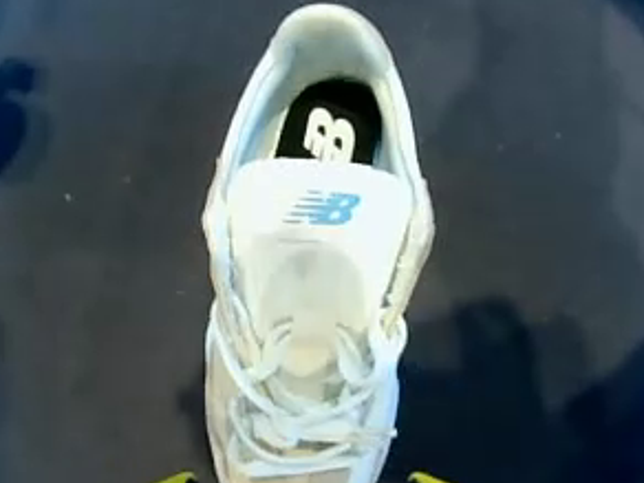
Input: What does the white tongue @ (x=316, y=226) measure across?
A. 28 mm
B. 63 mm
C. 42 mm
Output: B
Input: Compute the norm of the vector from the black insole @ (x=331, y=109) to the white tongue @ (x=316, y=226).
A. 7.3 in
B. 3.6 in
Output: B
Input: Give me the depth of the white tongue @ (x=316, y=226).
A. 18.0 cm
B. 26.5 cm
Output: A
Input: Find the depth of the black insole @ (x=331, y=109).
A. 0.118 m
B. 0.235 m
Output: B
